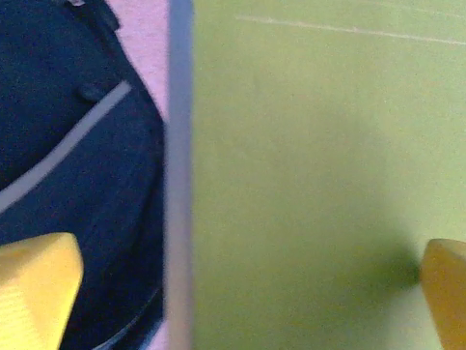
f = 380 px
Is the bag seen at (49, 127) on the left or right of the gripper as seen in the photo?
Left.
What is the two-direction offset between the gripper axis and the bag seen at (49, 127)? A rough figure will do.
13 cm left, then 4 cm down.
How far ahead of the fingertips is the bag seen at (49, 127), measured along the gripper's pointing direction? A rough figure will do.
15 cm.
